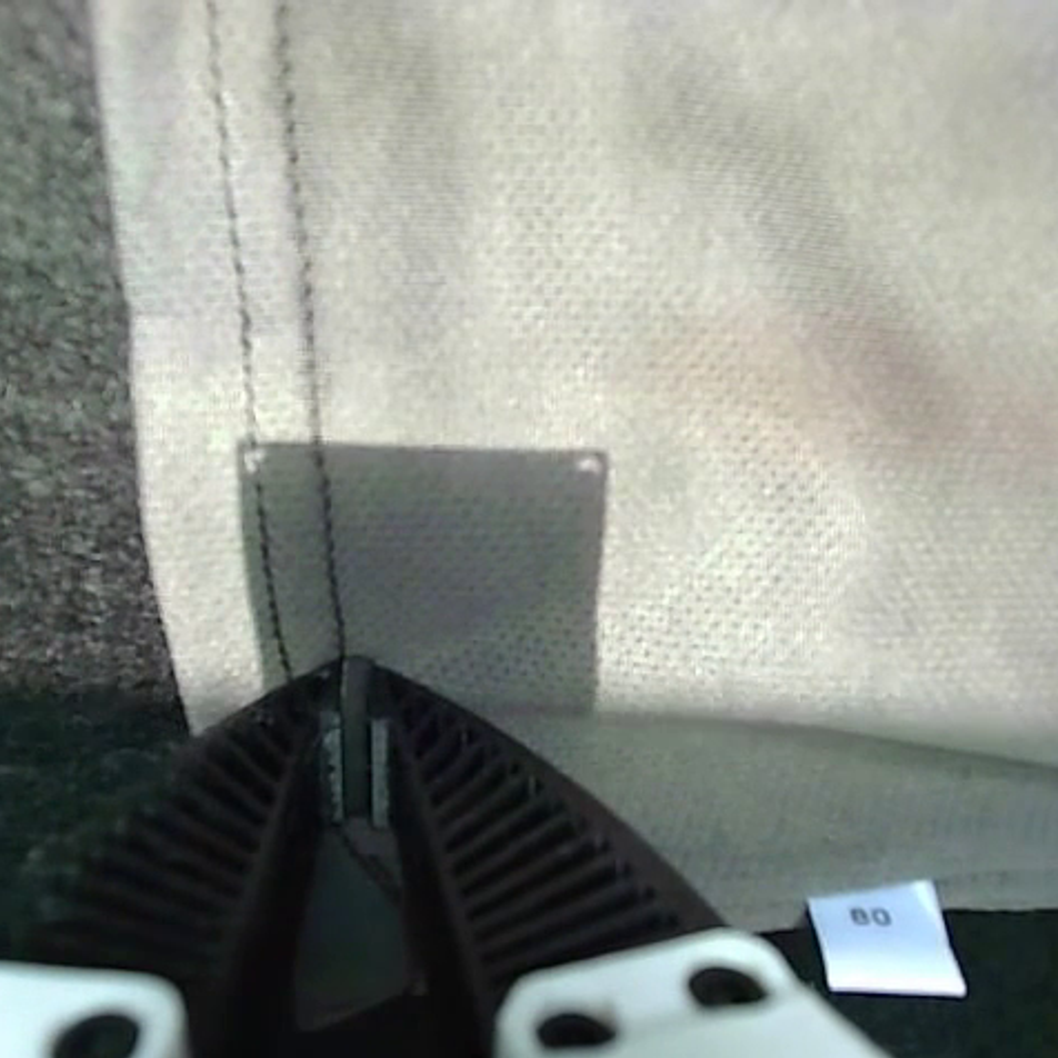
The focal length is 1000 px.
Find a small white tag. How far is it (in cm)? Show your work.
Location: (881, 934)
Endpoints: (821, 958), (949, 938)
Apparent size = sqrt((949 - 821)**2 + (958 - 938)**2) = 130 px
Real size ~ 1.9 cm
Distance = focal length * real size / apparent size = 1000 * 1.9 / 130 = 14.6 cm
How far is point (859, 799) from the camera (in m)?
0.14
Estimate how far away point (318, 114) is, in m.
0.11
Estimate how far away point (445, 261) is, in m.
0.11
